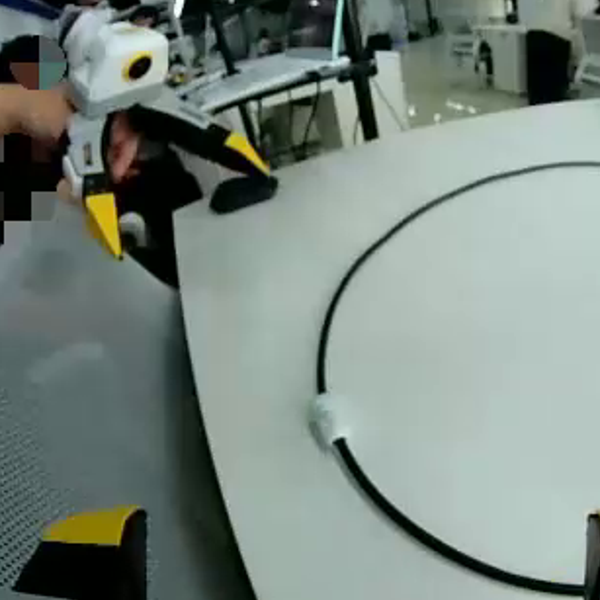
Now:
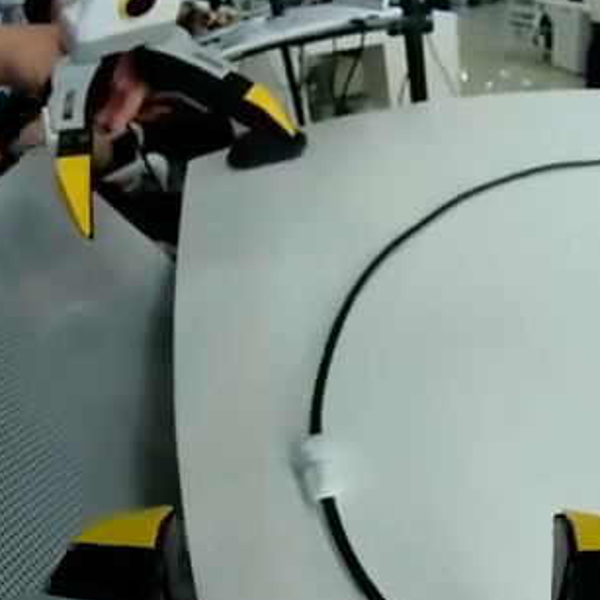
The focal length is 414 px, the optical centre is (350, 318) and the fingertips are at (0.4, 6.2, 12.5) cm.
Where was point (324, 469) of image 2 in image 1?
[334, 416]
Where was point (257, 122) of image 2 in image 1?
[238, 166]
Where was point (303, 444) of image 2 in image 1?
[314, 402]
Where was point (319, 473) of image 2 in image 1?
[330, 420]
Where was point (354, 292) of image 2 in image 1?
[336, 298]
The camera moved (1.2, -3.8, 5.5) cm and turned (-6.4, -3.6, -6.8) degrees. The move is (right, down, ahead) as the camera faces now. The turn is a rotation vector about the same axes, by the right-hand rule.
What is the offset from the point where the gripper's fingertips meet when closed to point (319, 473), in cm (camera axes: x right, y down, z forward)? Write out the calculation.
Same point in image 1: (330, 420)
Lens distortion: small
Without the rotation = (330, 420) rotated by (6.4, 3.6, 6.8) degrees = (347, 371)
Parallax in y = 371 - 473 = -102 px
Pixels from centre = 371 - 318 = 53 px
Depth = (focal length * move down - pixels from centre * move ahead) / parallax = (414 * (-3.8) - 53 * 5.5) / (-102) = (-1573.2 - 291.5) / (-102) = -1864.7 / (-102) = 18.3 cm
Right of the camera ~ -1.5 cm
Down from the camera ~ 7.2 cm
Offset = (right, down, depth) - fingertips = (-1.5, 7.2, 18.3) - (0.4, 6.2, 12.5) = (-1.9, 1.0, 5.8) cm
If I closed now, would that point be between the fingertips? no
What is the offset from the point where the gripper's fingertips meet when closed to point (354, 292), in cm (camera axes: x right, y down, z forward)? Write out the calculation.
Same point in image 1: (336, 298)
Lens distortion: small
Without the rotation = (336, 298) rotated by (6.4, 3.6, 6.8) degrees = (367, 251)
Parallax in y = 251 - 292 = -41 px
Pixels from centre = 251 - 318 = -67 px
Depth = (focal length * move down - pixels from centre * move ahead) / parallax = (414 * (-3.8) - (-67) * 5.5) / (-41) = (-1573.2 - (-368.5)) / (-41) = -1204.7 / (-41) = 29.4 cm
Right of the camera = (x - centre x) * depth / focal length = (354 - 350) * 29.4 / 414 = 0.3 cm
Down from the camera = (y - centre y) * depth / focal length = (292 - 318) * 29.4 / 414 = -1.8 cm
Offset = (right, down, depth) - fingertips = (0.3, -1.8, 29.4) - (0.4, 6.2, 12.5) = (-0.1, -8.0, 16.9) cm
If I closed now, would that point be between the fingertips? no
